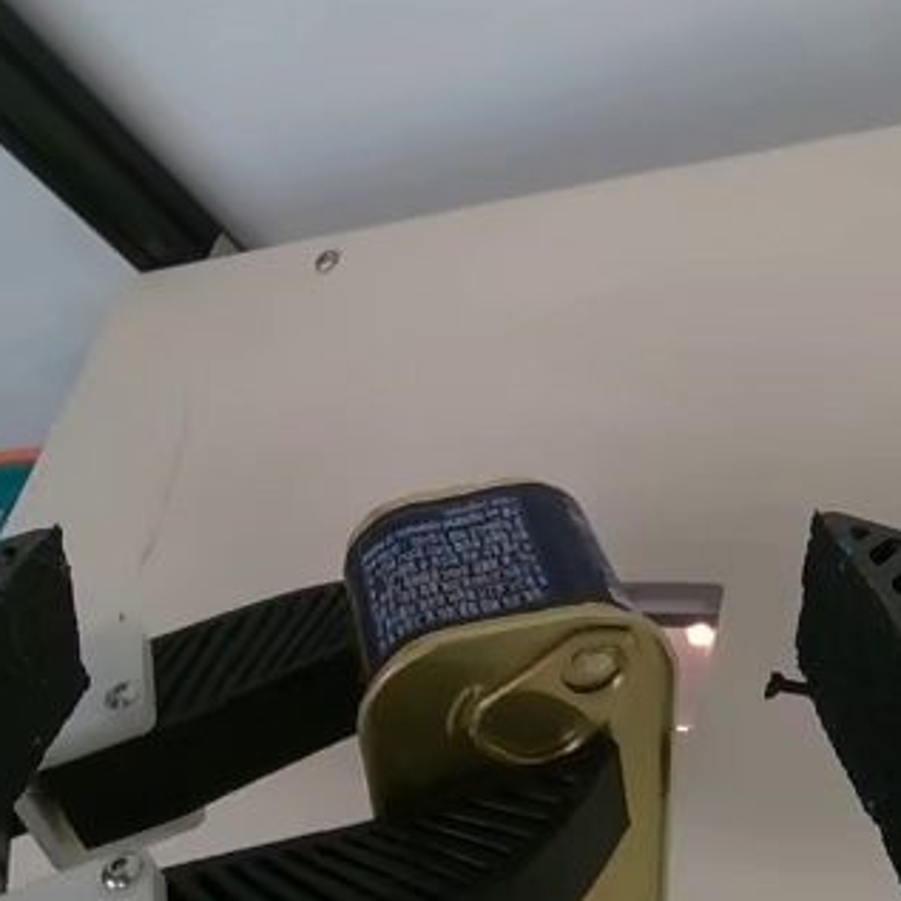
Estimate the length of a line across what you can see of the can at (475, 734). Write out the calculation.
True span ≈ 5.5 cm
Edge pixels: (359, 744), (673, 718)
Apparent span = √((673 − 359)² + (744 − 718)²) = 315 px
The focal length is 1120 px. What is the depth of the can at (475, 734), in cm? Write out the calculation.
Depth = focal length × true span ÷ apparent span = 1120 × 5.5 ÷ 315 = 19.6 cm
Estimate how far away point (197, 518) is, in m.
0.526
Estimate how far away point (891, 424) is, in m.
0.367
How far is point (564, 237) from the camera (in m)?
0.493
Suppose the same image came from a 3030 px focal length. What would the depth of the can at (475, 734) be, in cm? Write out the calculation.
Depth = focal length × true span ÷ apparent span = 3030 × 5.5 ÷ 315 = 52.9 cm
